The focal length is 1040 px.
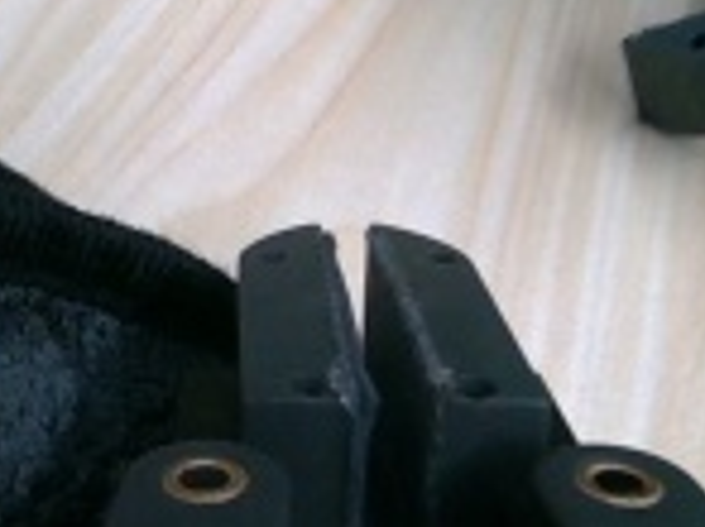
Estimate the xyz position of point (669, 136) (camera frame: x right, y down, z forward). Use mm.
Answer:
(57, -23, 195)

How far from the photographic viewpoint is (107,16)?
153 millimetres

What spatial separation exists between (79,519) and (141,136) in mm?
67

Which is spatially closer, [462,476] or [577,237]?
[462,476]

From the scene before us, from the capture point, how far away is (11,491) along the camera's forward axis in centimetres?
9.2

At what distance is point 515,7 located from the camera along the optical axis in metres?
0.20

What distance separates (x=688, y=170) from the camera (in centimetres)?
19.2

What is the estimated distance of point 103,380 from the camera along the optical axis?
10.3 centimetres

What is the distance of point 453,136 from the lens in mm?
172

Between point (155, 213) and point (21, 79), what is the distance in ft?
0.09

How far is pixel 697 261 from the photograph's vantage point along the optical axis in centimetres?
18.0

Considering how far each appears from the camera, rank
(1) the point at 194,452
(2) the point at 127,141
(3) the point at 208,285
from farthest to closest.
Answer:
(2) the point at 127,141
(3) the point at 208,285
(1) the point at 194,452

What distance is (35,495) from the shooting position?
9.3 centimetres

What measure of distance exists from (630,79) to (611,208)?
0.075 feet

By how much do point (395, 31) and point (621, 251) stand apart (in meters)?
0.05

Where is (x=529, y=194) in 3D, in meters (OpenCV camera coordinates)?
(0.028, -0.011, 0.173)

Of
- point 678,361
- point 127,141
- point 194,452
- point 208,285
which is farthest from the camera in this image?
point 678,361

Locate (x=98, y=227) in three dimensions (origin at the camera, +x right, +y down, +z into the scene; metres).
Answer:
(-0.028, -0.004, 0.113)

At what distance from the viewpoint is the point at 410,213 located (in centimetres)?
15.9

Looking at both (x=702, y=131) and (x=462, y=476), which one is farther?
(x=702, y=131)

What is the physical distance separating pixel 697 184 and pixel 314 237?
0.337ft

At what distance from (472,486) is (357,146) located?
90 millimetres

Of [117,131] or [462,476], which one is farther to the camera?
[117,131]
